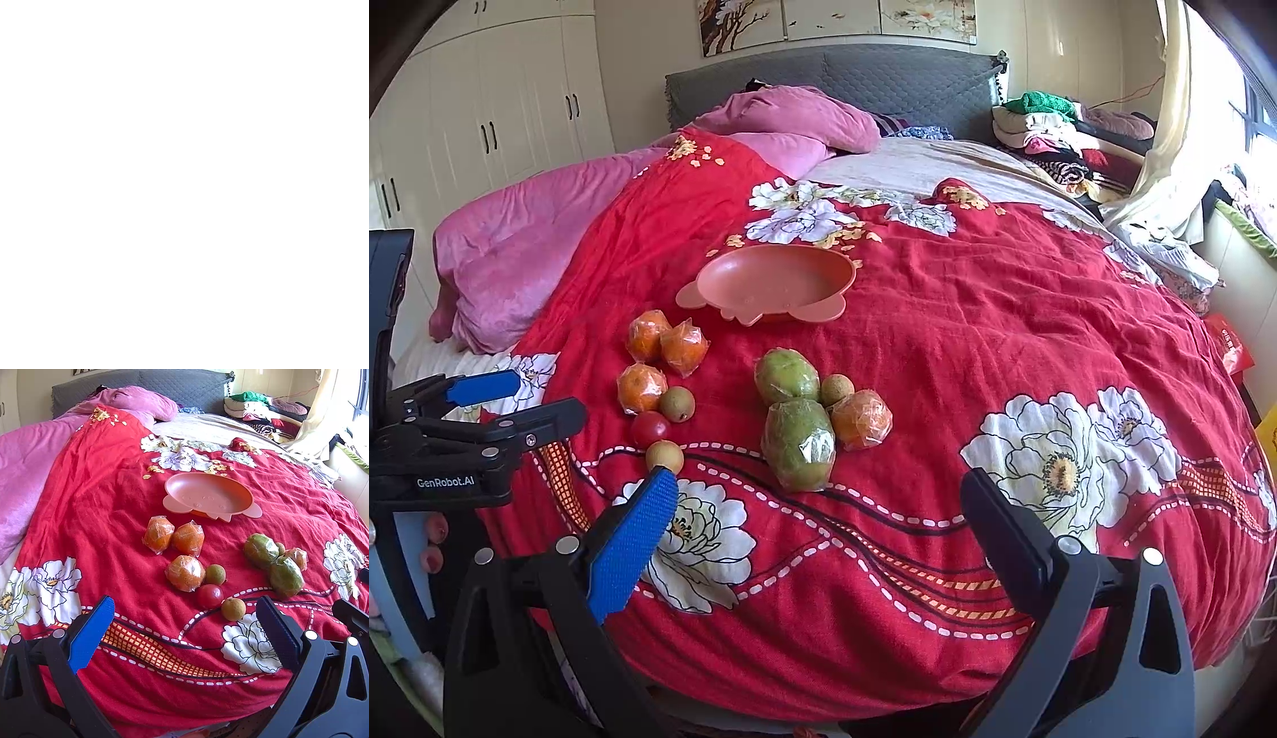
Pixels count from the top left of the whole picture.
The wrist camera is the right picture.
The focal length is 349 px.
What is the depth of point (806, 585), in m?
0.15
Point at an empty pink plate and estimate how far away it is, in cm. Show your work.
Pixel: (773, 280)
Endpoints: (682, 289), (854, 280)
Span in the image = sqrt((854 - 682)**2 + (289 - 280)**2) = 172 px
Physical span ~ 16.6 cm
Depth = focal length * physical span / span in the image = 349 * 16.6 / 172 = 33.7 cm
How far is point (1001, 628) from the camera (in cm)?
12.2
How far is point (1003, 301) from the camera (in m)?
0.30
